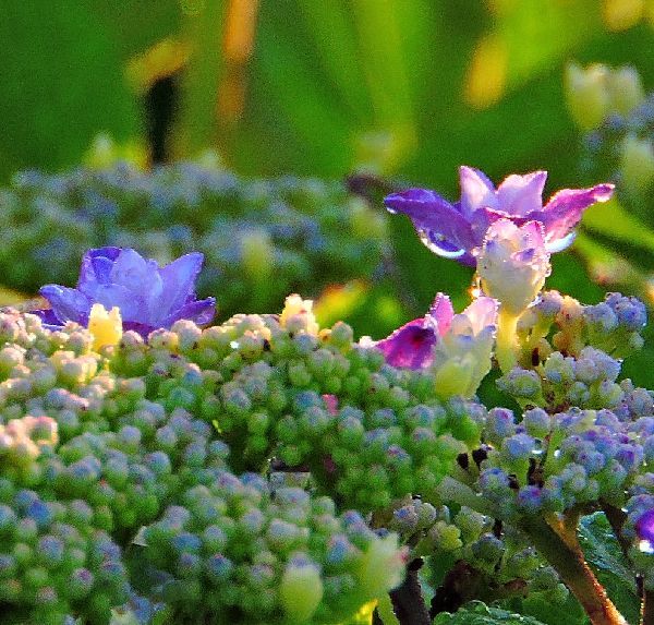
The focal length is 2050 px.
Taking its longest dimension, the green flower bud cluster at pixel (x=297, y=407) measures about 0.036 metres.
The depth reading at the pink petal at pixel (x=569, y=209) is 0.249 metres.
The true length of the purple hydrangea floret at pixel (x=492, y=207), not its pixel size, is 0.027 metres.
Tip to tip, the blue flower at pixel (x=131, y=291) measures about 0.020 metres.
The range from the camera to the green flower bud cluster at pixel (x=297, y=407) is 0.211 metres.
